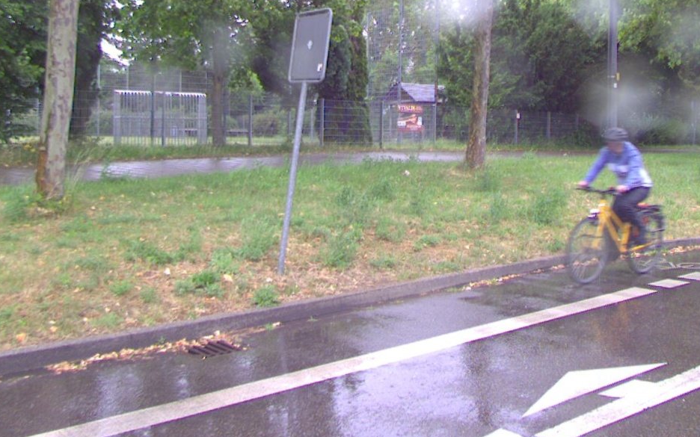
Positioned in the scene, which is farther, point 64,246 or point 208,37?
point 208,37

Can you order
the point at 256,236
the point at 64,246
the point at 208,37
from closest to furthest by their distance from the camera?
the point at 64,246
the point at 256,236
the point at 208,37

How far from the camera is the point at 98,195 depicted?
31.5 feet

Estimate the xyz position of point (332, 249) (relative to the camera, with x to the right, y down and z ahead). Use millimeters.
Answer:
(-173, 305, 7745)

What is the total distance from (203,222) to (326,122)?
1556 cm

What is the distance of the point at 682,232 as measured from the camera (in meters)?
10.8

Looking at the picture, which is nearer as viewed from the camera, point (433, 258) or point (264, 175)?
point (433, 258)

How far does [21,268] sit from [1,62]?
9.74 meters

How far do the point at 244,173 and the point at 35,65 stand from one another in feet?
23.4

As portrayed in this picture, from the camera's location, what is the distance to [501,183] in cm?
1271

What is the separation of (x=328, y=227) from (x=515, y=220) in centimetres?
305

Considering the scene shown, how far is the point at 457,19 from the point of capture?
1151 inches

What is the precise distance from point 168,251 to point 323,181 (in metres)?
4.93

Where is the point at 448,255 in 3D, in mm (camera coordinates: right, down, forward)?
(1115, 397, 8456)

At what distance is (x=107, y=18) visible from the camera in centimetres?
1816

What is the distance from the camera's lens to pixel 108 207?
893 centimetres

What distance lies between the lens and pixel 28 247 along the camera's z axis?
6.94 metres

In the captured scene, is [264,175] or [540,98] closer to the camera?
[264,175]

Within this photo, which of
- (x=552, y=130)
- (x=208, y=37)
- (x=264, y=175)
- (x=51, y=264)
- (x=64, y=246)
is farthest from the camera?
(x=552, y=130)

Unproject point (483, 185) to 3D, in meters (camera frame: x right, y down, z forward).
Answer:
(2.32, -0.55, 12.83)

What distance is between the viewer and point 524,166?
16537 millimetres

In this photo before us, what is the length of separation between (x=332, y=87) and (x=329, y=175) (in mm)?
9542

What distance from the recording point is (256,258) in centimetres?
745
